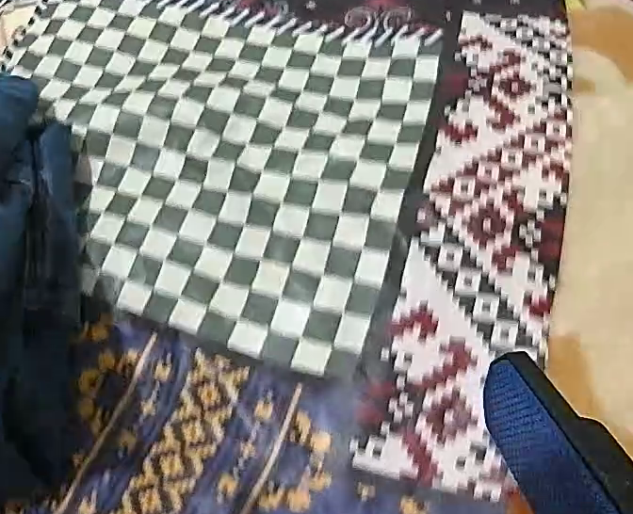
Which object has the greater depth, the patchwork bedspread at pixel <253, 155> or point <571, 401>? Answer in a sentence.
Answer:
The patchwork bedspread at pixel <253, 155>, it's more distant.
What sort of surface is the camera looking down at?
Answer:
A patterned fabric covering
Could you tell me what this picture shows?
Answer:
A close view of fabric with checkered, red-and-white geometric and purple-and-gold patterns, with dark blue cloth at the left, a beige area at the right and a blue-and-black gripper finger in the lower right.
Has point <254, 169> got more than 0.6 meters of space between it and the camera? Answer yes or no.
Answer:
no
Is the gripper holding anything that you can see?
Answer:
Nothing that can be seen
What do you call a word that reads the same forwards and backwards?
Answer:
A palindrome
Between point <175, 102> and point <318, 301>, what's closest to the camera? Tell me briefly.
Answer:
Point <318, 301>.
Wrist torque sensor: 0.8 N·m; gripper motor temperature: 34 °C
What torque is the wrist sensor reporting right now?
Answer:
The wrist torque sensor reads 0.8 N·m.
